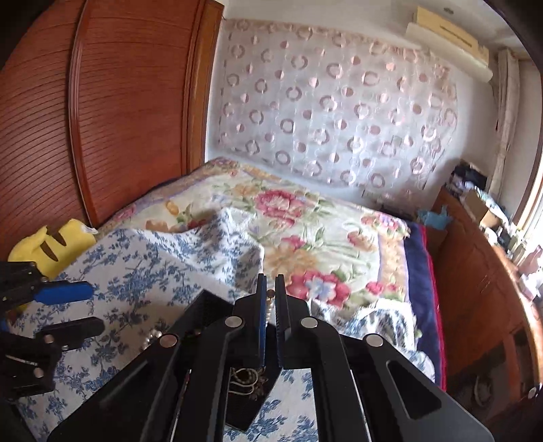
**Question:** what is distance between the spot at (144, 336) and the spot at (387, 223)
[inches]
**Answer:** 49.8 inches

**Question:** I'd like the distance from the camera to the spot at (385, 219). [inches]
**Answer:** 45.2 inches

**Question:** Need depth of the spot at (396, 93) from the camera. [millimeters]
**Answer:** 1251 millimeters

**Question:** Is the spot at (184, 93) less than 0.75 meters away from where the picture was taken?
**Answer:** no

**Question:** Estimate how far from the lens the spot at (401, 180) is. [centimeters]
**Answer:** 162.2 centimeters

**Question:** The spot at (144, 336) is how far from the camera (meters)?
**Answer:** 0.223 meters

